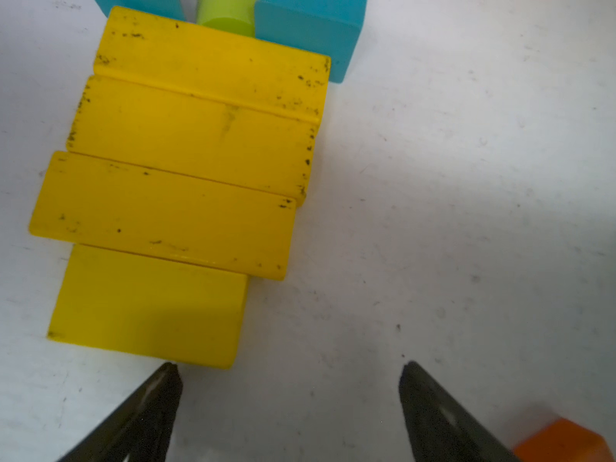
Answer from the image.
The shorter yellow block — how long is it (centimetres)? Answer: Somewhere around 6.1 centimeters.
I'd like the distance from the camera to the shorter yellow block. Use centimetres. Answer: Approximately 8.7 centimeters.
